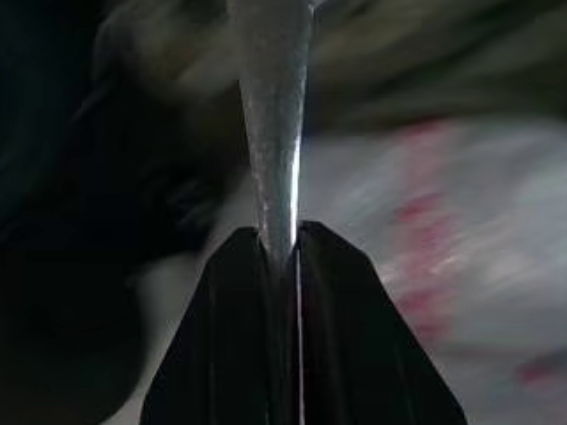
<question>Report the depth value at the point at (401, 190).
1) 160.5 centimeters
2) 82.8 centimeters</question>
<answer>2) 82.8 centimeters</answer>
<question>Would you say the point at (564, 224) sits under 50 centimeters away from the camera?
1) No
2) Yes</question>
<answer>1) No</answer>
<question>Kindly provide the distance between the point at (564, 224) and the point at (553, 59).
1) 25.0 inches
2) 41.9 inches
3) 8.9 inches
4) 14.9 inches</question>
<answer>3) 8.9 inches</answer>
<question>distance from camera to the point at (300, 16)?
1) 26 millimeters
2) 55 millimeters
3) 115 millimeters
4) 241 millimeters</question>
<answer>3) 115 millimeters</answer>
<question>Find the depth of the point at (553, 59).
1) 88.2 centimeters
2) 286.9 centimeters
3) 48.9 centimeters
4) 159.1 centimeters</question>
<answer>1) 88.2 centimeters</answer>
